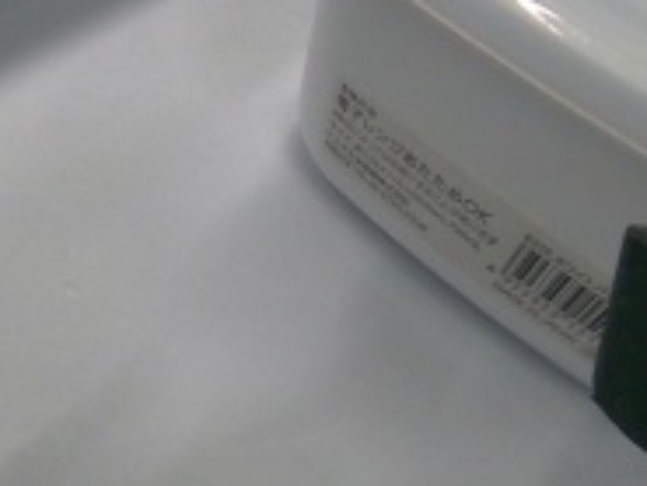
please estimate depth for the surface at [274, 323] 14.3 cm
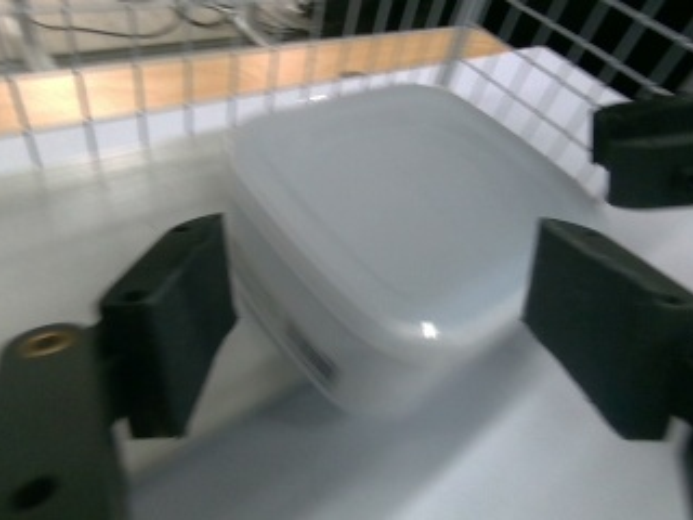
please estimate depth for the surface at [598, 163] 19.7 cm
